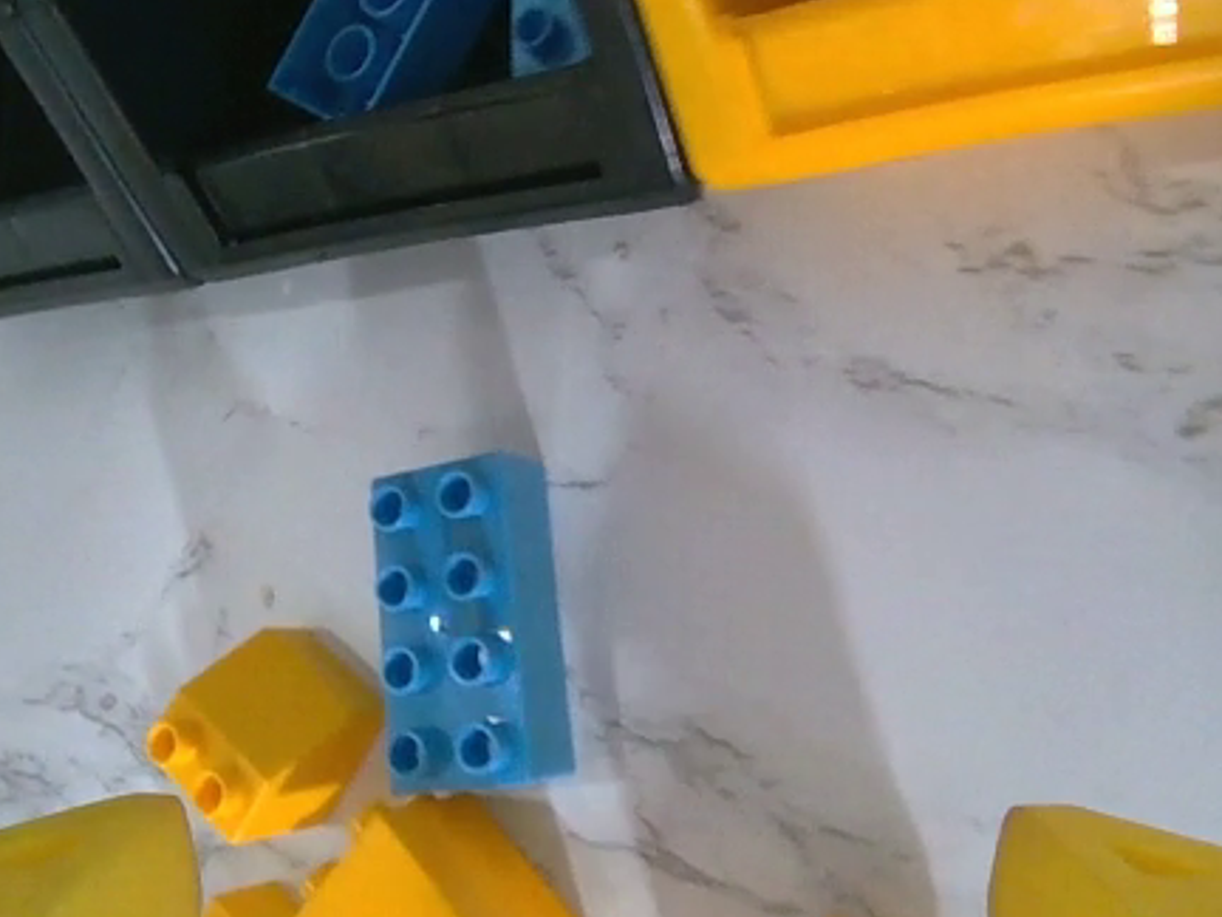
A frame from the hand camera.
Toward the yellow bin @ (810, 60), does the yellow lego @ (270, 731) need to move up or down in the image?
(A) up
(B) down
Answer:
A
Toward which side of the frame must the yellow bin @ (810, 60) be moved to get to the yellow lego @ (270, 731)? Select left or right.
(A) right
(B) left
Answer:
B
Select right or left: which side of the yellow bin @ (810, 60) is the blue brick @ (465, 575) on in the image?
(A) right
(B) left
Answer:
B
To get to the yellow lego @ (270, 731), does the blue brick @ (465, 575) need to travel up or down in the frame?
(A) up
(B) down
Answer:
B
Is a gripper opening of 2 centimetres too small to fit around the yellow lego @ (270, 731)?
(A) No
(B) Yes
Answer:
B
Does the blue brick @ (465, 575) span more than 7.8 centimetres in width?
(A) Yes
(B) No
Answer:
B
